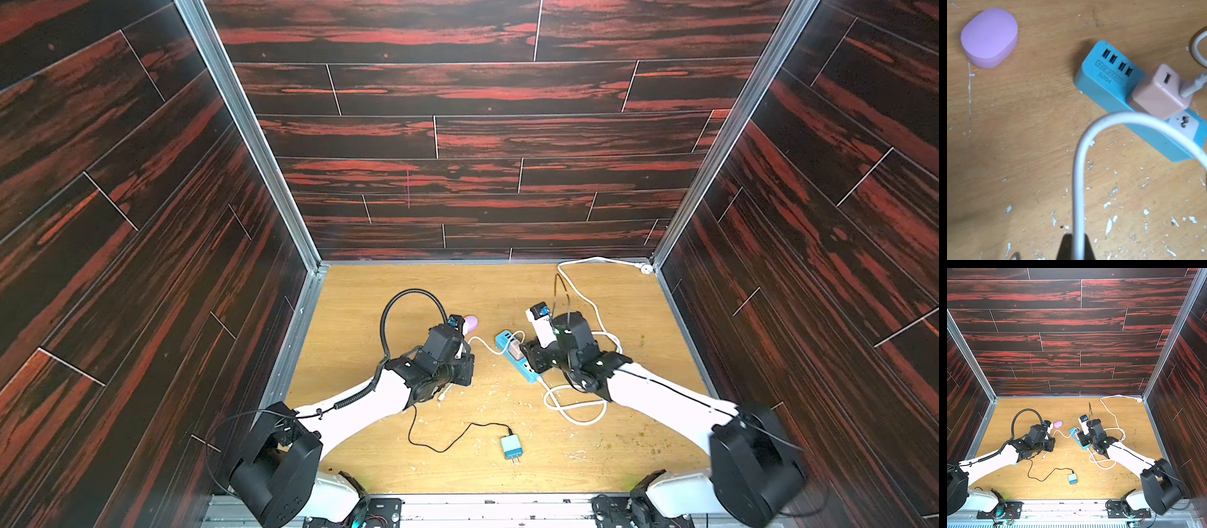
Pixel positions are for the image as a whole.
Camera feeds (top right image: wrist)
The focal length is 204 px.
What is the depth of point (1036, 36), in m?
0.239
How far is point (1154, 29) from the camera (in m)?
0.293
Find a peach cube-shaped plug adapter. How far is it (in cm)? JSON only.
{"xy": [1158, 94], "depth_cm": 17.8}
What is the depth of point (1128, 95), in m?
0.216
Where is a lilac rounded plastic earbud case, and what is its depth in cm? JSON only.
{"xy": [990, 38], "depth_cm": 19.7}
